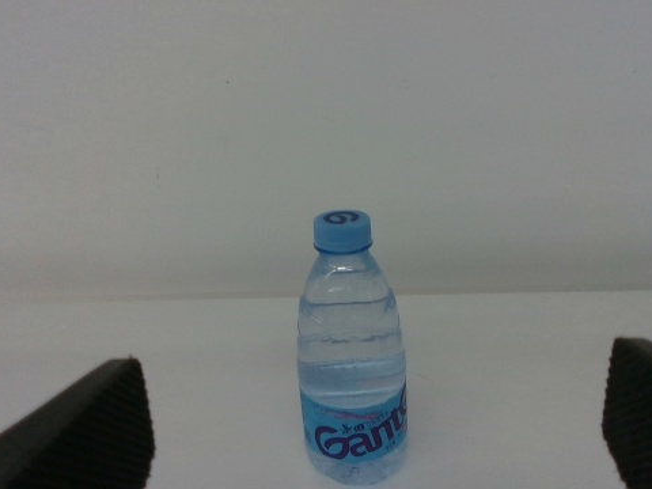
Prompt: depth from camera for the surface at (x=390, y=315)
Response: 336 millimeters

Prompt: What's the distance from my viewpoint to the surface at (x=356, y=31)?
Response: 560 millimeters

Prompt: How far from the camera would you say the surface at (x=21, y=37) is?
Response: 579 millimeters

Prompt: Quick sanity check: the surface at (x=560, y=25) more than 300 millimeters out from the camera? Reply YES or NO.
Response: YES

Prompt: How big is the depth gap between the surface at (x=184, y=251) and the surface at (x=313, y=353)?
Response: 328 millimeters

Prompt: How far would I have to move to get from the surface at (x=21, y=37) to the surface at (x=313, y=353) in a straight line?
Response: 440 millimeters

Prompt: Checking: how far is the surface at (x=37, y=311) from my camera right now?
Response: 579 millimeters

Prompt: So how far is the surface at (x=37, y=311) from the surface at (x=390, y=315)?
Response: 386 millimeters

